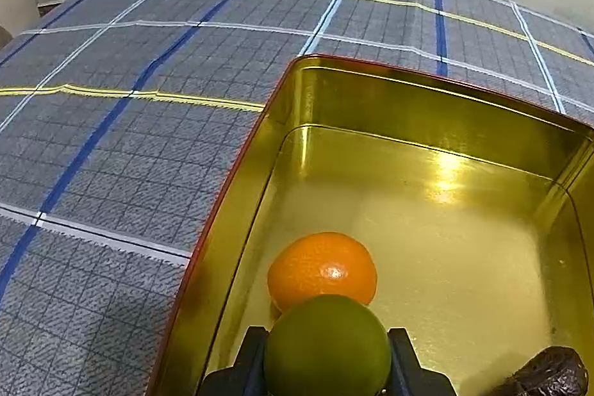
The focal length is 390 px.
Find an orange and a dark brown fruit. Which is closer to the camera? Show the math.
Orange: pixel (321, 263), depth ≈ 13.4 cm
Dark brown fruit: pixel (552, 382), depth ≈ 10.8 cm
Compare the depths: 10.8 < 13.4
Answer: dark brown fruit
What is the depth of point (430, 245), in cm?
17.9
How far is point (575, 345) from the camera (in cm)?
15.3
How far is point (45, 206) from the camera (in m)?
0.177
